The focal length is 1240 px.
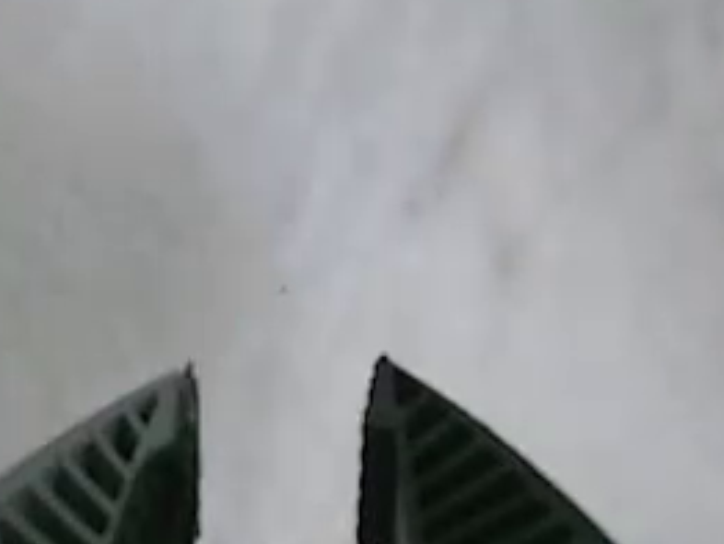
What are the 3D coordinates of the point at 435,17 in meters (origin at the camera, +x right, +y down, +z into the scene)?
(0.010, -0.035, 0.172)

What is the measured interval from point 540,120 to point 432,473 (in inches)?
2.81

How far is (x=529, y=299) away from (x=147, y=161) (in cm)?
5.6

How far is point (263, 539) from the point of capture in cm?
17.2

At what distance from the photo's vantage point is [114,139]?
175 mm

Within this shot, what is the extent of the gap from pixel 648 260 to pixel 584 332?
13mm

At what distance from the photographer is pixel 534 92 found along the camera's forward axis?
0.559 ft

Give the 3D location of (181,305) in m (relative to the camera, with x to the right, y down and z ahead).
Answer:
(-0.025, 0.005, 0.173)

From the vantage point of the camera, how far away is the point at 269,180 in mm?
173

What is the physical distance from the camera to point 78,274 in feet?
0.573

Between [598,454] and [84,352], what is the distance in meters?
0.071

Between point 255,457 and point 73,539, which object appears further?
point 255,457

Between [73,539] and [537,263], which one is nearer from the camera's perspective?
[73,539]

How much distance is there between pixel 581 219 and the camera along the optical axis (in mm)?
170

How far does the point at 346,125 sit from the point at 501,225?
25mm

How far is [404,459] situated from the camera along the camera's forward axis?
0.115 metres

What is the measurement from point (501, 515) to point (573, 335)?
0.065m

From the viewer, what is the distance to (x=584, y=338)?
0.169 meters

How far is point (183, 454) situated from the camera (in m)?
0.119

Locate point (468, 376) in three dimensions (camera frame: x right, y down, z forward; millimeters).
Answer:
(14, 14, 170)
